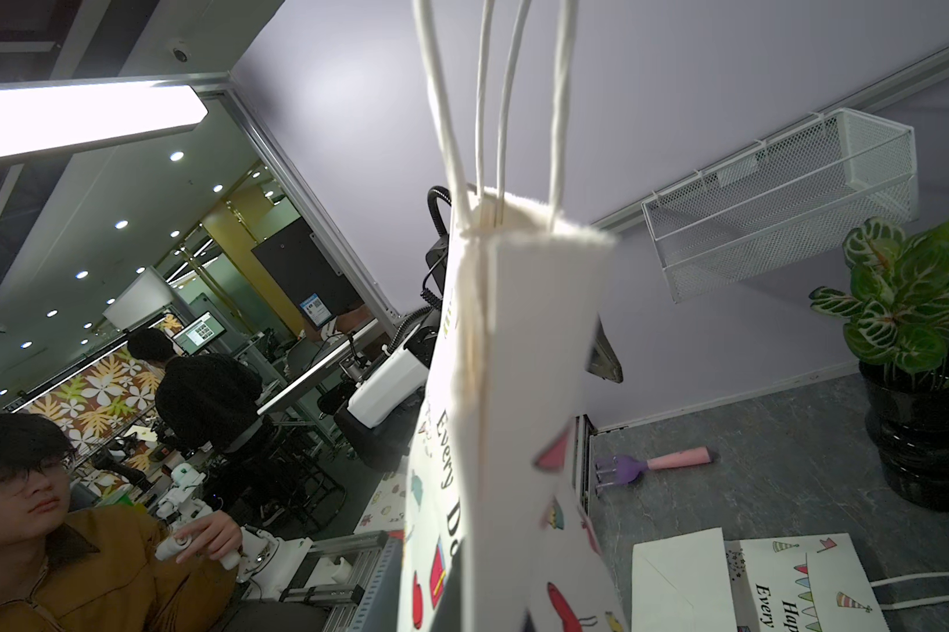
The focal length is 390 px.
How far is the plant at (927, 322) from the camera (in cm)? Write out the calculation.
Physical size: about 14.8 cm
Edge pixels: (919, 234), (933, 389)
Size in the image = sqrt((933 - 919)^2 + (389 - 234)^2) = 156 px
Distance = focal length * physical size / size in the image = 390 * 14.8 / 156 = 37.0 cm
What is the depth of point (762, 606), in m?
0.476
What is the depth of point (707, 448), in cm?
67.9
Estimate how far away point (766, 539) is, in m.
0.525
